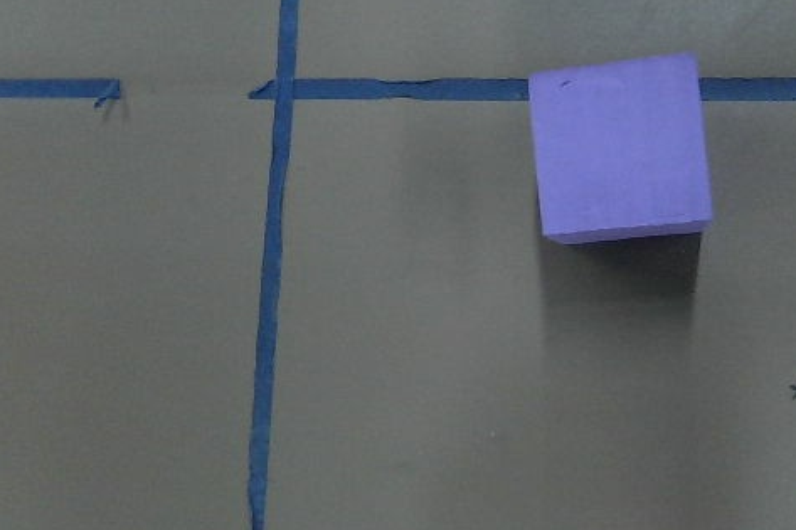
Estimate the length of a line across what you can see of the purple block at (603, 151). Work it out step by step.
Real size: about 6.0 cm
Opposite edges: (535, 158), (704, 141)
Size in pixels = sqrt((704 - 535)^2 + (158 - 141)^2) = 170 px
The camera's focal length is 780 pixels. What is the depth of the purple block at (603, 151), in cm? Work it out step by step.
Distance from the camera = focal length * real size / size in pixels = 780 * 6.0 / 170 = 27.5 cm
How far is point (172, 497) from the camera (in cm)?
37.1
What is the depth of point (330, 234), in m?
0.361
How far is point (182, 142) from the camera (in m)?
0.379
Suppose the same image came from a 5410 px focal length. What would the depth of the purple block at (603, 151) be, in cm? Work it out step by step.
Distance from the camera = focal length * real size / size in pixels = 5410 * 6.0 / 170 = 190.9 cm
